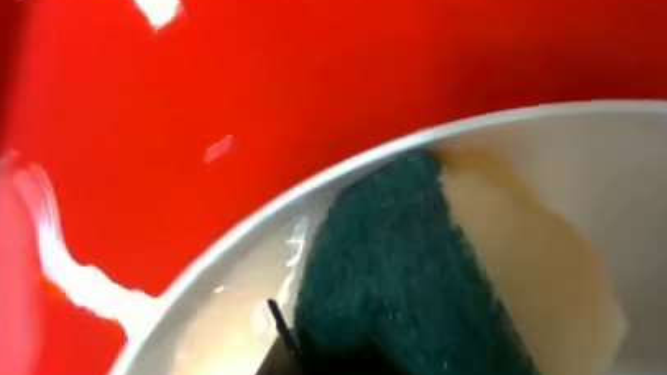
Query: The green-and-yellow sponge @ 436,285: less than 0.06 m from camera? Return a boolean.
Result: False
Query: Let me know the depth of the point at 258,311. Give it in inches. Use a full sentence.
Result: Measured from the camera, the point at 258,311 is 4.1 in away.
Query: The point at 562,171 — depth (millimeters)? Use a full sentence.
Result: The z-distance from the camera to the point at 562,171 is 97 mm.
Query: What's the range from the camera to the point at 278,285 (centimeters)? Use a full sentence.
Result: From the lens, the point at 278,285 is about 10.3 cm away.
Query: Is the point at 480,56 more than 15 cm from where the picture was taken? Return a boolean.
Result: False
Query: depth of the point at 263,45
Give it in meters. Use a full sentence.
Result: The distance from the camera to the point at 263,45 is 0.094 m.
